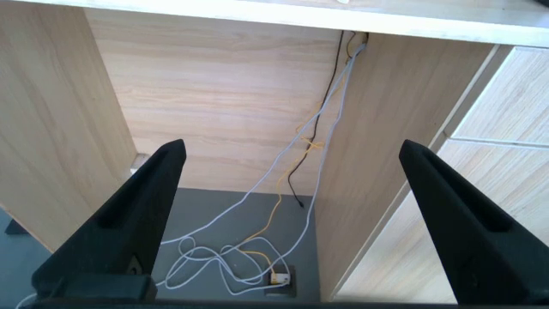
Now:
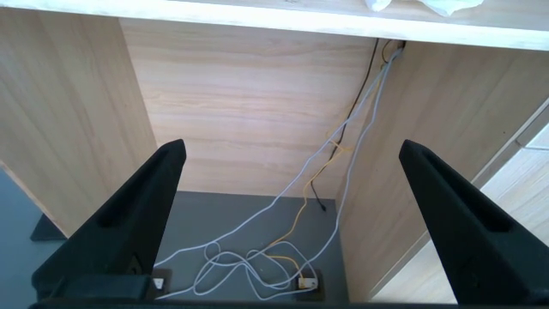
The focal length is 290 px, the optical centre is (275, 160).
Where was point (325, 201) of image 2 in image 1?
[303, 197]
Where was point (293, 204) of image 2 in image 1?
[268, 200]
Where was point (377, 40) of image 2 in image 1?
[341, 34]
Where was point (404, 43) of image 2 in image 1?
[367, 37]
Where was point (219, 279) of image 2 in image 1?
[191, 273]
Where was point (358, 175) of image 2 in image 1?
[330, 171]
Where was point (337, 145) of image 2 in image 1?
[309, 141]
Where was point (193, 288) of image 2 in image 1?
[165, 282]
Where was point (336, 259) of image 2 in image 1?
[310, 255]
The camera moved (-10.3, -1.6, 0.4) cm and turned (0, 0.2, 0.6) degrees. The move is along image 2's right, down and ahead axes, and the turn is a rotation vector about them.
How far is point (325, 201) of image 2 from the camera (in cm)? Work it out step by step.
Match in image 1: (303, 197)
Lens distortion: small
Without the rotation = (303, 197) rotated by (0, -0.2, -0.6) degrees = (302, 197)
Parallax in x = 302 − 325 = -23 px
Pixels from centre = 302 − 275 = 27 px
Depth = (focal length × move right − pixels from centre × move ahead) ÷ parallax = (290 × (-10.3) − 27 × 0.4) ÷ (-23) = (-2987 − 10.8) ÷ (-23) = -2997.8 ÷ (-23) = 130.3 cm
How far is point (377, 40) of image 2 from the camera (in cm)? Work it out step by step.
Match in image 1: (341, 34)
Lens distortion: small
Without the rotation = (341, 34) rotated by (0, -0.2, -0.6) degrees = (339, 33)
Parallax in x = 339 − 377 = -38 px
Pixels from centre = 339 − 275 = 64 px
Depth = (focal length × move right − pixels from centre × move ahead) ÷ parallax = (290 × (-10.3) − 64 × 0.4) ÷ (-38) = (-2987 − 25.6) ÷ (-38) = -3012.6 ÷ (-38) = 79.3 cm
